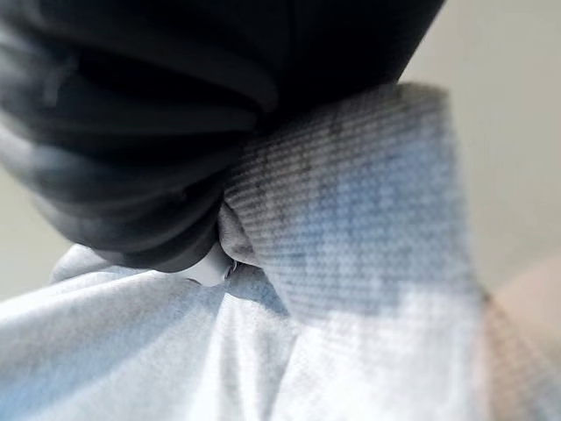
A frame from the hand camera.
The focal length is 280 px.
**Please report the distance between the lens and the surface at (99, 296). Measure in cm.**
10.3 cm.

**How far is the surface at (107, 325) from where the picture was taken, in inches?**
4.2 in.

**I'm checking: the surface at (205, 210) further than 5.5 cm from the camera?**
Yes.

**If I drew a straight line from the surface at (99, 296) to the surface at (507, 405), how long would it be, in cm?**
13.5 cm.

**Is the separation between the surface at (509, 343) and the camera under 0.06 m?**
No.

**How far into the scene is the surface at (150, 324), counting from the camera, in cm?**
10.4 cm.

